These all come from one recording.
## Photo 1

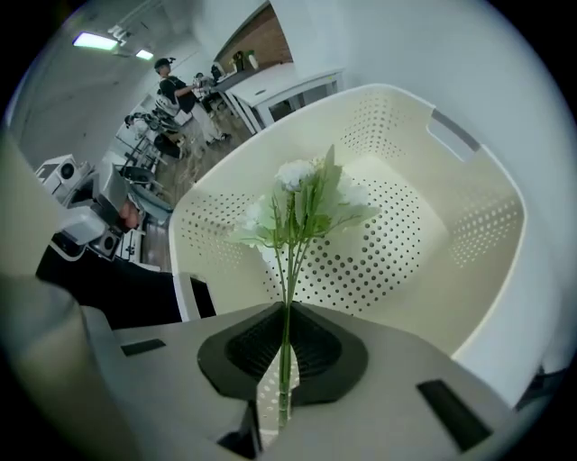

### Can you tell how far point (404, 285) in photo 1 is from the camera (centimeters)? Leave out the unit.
15.7

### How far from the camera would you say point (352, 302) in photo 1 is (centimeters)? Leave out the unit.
17.8

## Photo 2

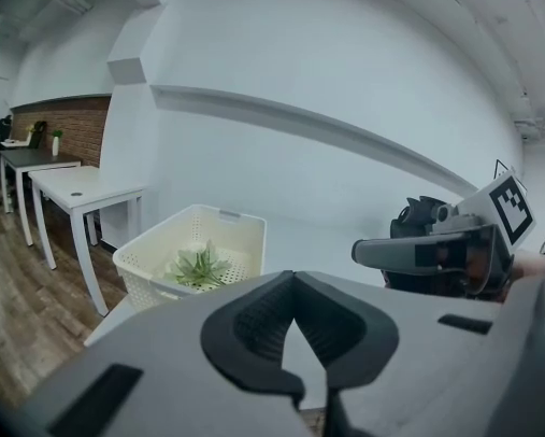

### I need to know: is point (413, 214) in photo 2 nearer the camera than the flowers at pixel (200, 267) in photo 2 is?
No

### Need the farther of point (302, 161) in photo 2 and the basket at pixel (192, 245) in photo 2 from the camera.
point (302, 161) in photo 2

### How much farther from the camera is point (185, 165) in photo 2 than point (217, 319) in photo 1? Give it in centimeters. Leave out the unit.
107.7

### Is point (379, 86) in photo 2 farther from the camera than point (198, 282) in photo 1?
Yes

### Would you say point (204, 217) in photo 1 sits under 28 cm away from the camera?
Yes

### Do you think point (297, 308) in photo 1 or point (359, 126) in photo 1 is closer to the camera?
point (297, 308) in photo 1

